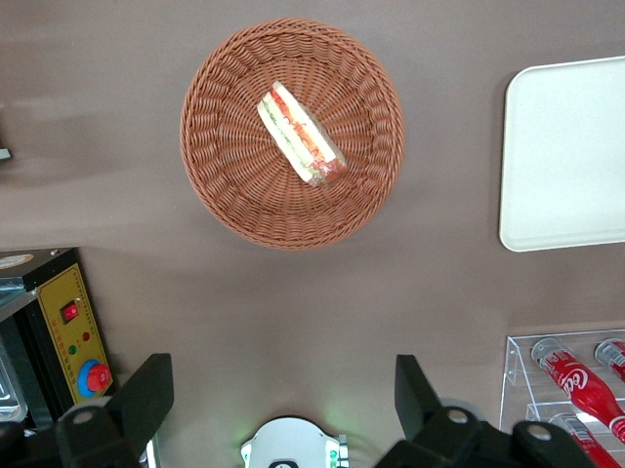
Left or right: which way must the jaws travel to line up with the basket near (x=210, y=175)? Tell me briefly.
Left, as far as I can tell.

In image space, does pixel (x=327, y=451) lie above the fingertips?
No.

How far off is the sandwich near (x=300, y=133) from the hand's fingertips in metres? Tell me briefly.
Estimated at 0.336 m.

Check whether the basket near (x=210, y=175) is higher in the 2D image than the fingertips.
Yes.

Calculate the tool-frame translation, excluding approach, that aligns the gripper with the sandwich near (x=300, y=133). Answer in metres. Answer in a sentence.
Move 0.004 m left and 0.129 m up.

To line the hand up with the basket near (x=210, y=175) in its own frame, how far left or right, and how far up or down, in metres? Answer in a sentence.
You'd move 0.132 m left and 0.078 m up.

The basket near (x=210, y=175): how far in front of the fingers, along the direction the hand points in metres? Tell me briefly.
Around 0.386 m forward.

